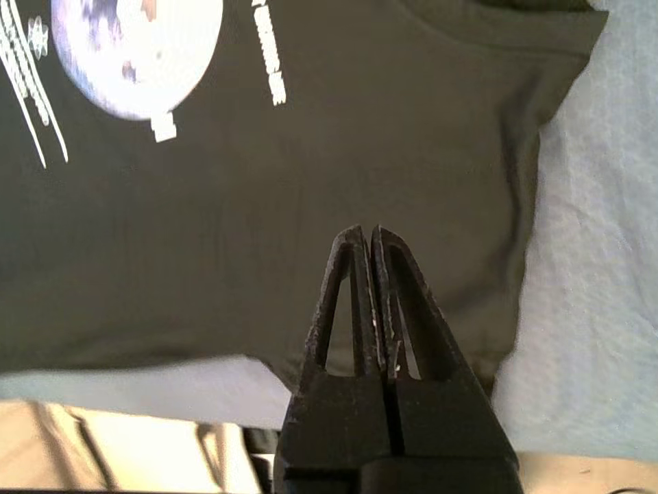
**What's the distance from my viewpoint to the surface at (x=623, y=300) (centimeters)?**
24.2 centimeters

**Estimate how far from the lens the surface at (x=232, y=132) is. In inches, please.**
10.9 inches

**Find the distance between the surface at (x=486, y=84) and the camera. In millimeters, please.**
224 millimeters

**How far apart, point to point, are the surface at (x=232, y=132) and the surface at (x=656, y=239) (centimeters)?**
24.8 centimeters

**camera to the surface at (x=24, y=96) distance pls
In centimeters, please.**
32.5 centimeters

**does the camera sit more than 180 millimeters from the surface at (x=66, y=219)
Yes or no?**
Yes

